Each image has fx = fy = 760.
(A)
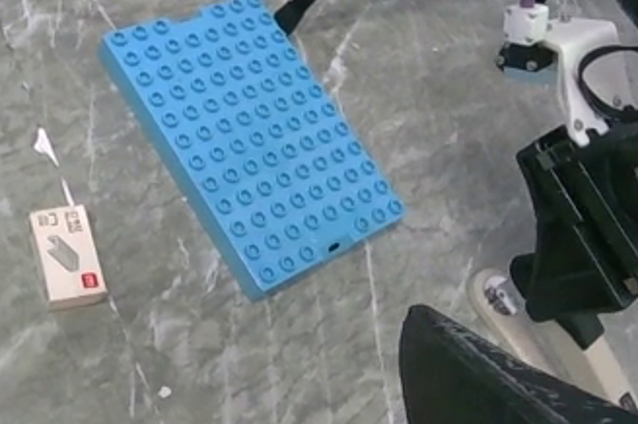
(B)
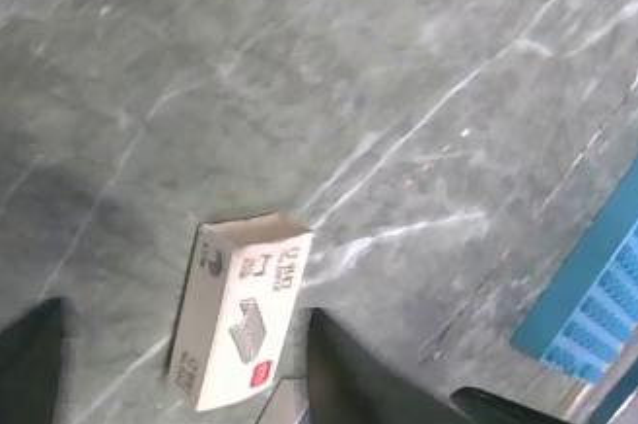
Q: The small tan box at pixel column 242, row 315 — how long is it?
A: 57 mm
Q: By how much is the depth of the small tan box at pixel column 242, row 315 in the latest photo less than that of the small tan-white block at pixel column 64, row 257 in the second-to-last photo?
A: 198 mm
